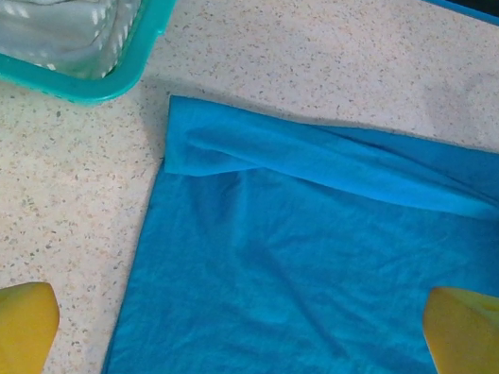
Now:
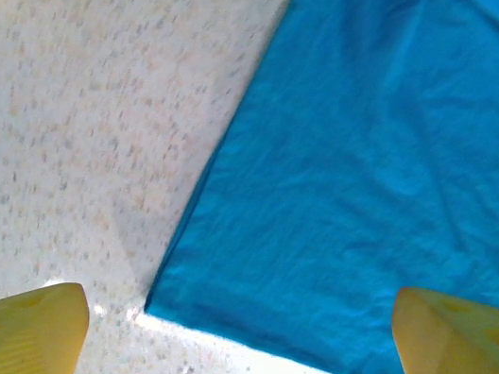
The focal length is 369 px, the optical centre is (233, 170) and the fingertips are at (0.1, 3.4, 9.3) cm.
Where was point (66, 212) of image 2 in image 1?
out of view
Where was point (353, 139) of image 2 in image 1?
[224, 291]
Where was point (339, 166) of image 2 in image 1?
[219, 317]
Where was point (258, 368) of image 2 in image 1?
out of view
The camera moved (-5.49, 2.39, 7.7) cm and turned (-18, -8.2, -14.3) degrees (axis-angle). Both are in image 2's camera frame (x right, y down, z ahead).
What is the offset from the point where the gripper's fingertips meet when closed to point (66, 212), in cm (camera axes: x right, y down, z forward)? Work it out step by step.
In image 1: out of view, so can't triangulate
Estimated depth: about 22.7 cm
Right of the camera = (x - centre x) * depth / focal length = (66 - 233) * 22.7 / 369 = -10.3 cm
Down from the camera = (y - centre y) * depth / focal length = (212 - 170) * 22.7 / 369 = 2.6 cm
Offset = (right, down, depth) - fingertips = (-10.3, 2.6, 22.7) - (0.1, 3.4, 9.3) = (-10.4, -0.8, 13.4) cm
Between the fingers? no
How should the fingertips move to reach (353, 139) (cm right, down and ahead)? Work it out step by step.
In image 1: (224, 291)
Lens distortion: small
Corrected for the turn = (224, 291) rotated by (18, 8.2, 14.3) degrees = (262, 173)
Shift in x = 262 - 353 = -91 px
Pixels from centre = 262 - 233 = 29 px
Depth = (focal length * move right - pixels from centre * move ahead) / shift = (369 * (-5.49) - 29 * 7.7) / (-91) = (-2025.81 - 223.3) / (-91) = -2249.11 / (-91) = 24.7 cm
Right of the camera = (x - centre x) * depth / focal length = (353 - 233) * 24.7 / 369 = 8.0 cm
Down from the camera = (y - centre y) * depth / focal length = (139 - 170) * 24.7 / 369 = -2.1 cm
Offset = (right, down, depth) - fingertips = (8.0, -2.1, 24.7) - (0.1, 3.4, 9.3) = (7.9, -5.5, 15.4) cm
Between the fingers? no
